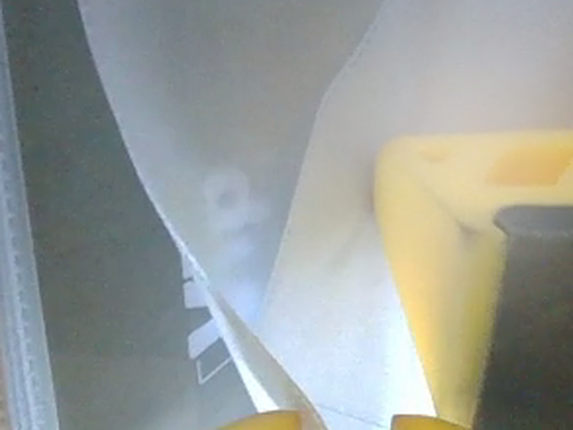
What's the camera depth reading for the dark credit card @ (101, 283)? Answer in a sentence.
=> Looking through the camera, the dark credit card @ (101, 283) is about 0.091 m away.
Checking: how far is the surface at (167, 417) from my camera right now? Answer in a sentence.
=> The picture puts the surface at (167, 417) at a depth of 0.101 m.
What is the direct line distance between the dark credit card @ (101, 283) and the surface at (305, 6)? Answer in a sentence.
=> Going straight from the dark credit card @ (101, 283) to the surface at (305, 6) covers 0.044 m.
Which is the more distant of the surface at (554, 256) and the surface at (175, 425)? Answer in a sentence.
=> Comparing the surface at (554, 256) with the surface at (175, 425), the object at greater depth is the surface at (175, 425).
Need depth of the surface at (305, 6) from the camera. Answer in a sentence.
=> In this image, the depth of the surface at (305, 6) is roughly 0.101 m.
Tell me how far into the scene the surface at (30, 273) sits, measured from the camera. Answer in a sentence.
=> Looking through the camera, the surface at (30, 273) is about 0.086 m away.
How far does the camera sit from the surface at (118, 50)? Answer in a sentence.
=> The z-distance from the camera to the surface at (118, 50) is 0.085 m.
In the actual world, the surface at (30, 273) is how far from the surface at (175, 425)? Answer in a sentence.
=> The distance of the surface at (30, 273) from the surface at (175, 425) is about 0.030 m.
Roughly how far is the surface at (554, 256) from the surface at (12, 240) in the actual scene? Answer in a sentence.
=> The actual distance between the surface at (554, 256) and the surface at (12, 240) is close to 0.056 m.
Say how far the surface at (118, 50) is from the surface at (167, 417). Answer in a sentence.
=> Measured point to point, the surface at (118, 50) and the surface at (167, 417) are 0.047 m apart.
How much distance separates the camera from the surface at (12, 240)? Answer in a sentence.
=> The depth at the surface at (12, 240) is 0.083 m.
